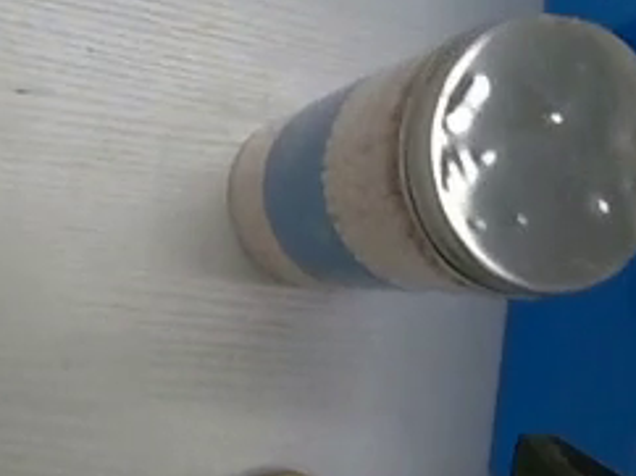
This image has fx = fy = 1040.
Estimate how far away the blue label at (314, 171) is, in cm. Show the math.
Real size ≈ 4.8 cm
Endpoints: (305, 108), (330, 282)
Apparent size = √((330 − 305)² + (282 − 108)²) = 176 px
Depth = focal length × real size ÷ apparent size = 1040 × 4.8 ÷ 176 = 28.4 cm
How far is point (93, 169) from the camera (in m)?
0.329
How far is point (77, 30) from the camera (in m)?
0.325
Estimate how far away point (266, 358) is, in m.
0.349
